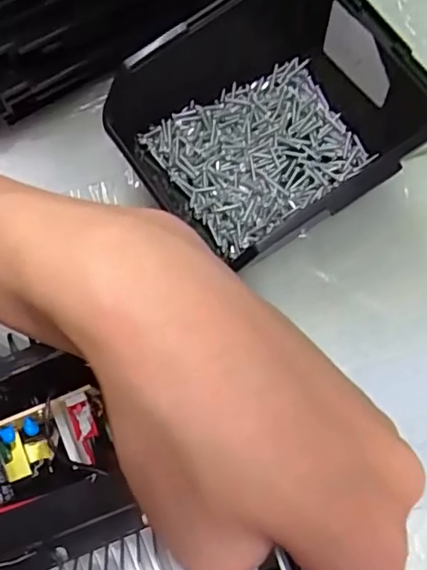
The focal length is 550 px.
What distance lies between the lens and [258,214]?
11.85 inches

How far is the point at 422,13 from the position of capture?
1.184 feet

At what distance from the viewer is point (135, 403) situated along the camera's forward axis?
4.90 inches

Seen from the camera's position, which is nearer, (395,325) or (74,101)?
(395,325)

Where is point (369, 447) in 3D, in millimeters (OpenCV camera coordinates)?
(37, 39, 128)

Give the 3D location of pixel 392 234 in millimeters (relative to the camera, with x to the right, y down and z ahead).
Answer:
(99, -26, 316)

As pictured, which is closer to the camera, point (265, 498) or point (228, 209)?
point (265, 498)

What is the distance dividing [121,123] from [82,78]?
0.172 ft

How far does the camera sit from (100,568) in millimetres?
183

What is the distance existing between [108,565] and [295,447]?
0.106 m

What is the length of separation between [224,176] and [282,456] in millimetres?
216

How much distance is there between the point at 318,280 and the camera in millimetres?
308

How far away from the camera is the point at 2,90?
31.3cm

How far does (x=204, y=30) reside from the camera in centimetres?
29.4

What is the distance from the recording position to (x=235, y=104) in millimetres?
329

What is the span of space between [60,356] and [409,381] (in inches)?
7.37

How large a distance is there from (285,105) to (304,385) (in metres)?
0.244

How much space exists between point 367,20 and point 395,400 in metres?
0.185

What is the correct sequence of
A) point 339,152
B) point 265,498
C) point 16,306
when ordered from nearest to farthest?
point 265,498 → point 16,306 → point 339,152

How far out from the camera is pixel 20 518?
0.190 m

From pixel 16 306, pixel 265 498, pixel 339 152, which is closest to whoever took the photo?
pixel 265 498

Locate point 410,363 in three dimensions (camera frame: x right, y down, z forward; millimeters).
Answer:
(105, 43, 296)

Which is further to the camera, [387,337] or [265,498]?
[387,337]
